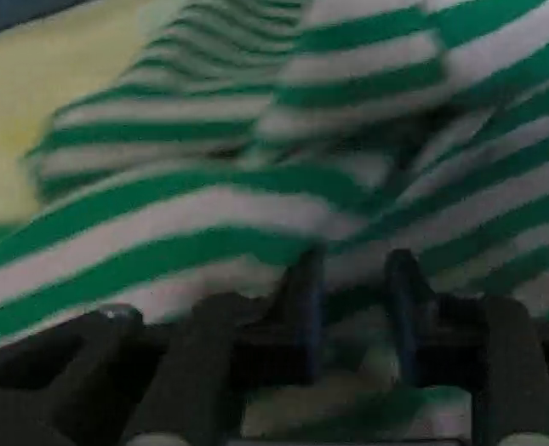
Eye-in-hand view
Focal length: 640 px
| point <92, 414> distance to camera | 8 cm |
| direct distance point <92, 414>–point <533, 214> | 14 cm |
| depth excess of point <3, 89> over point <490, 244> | 10 cm |
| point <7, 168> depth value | 24 cm |
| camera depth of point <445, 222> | 17 cm |
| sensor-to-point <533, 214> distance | 18 cm |
